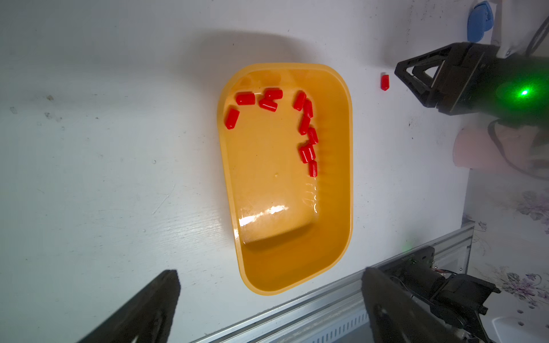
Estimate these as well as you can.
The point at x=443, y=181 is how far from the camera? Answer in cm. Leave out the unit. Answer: 47.0
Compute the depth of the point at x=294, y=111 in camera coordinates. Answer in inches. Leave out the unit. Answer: 10.9
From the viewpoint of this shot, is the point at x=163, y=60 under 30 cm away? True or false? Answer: True
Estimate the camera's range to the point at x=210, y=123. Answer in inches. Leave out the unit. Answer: 9.2
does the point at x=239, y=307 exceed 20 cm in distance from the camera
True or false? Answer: True
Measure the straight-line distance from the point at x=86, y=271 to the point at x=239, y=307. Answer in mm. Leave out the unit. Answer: 196
